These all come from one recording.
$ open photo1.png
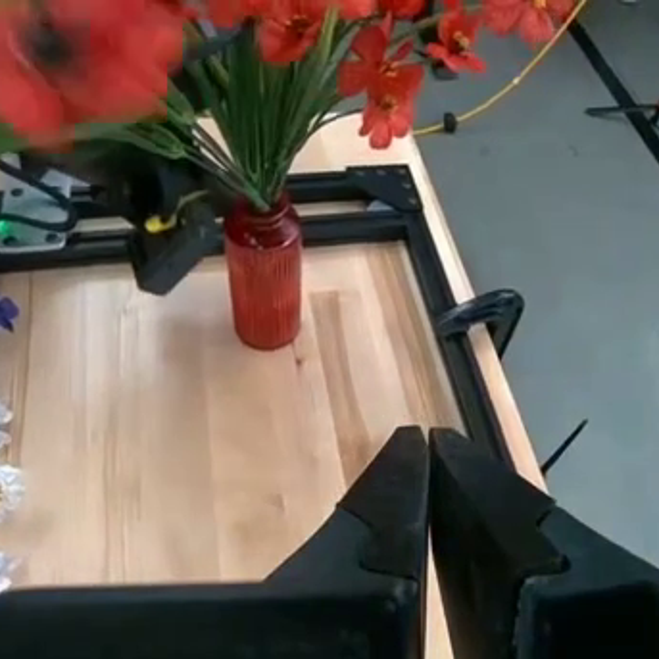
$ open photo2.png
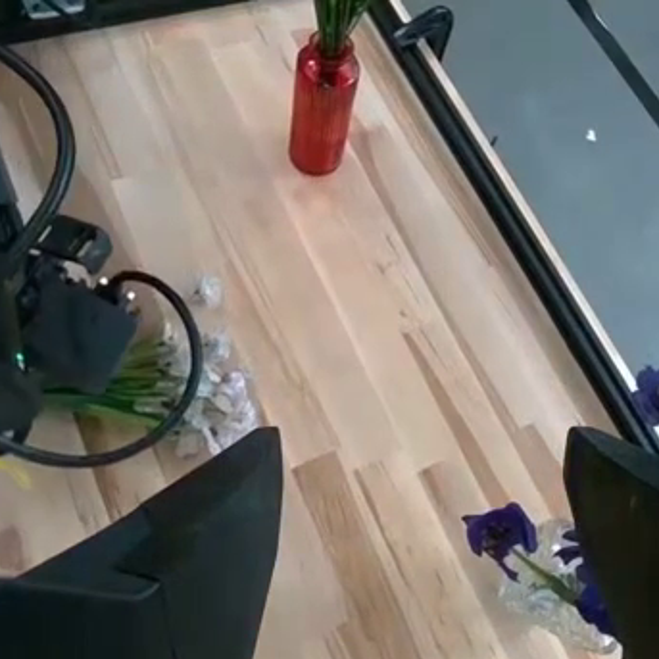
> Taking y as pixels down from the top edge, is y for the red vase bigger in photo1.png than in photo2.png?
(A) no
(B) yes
(B)
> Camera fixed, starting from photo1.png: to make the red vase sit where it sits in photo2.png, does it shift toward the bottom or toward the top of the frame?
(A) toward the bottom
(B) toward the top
(B)
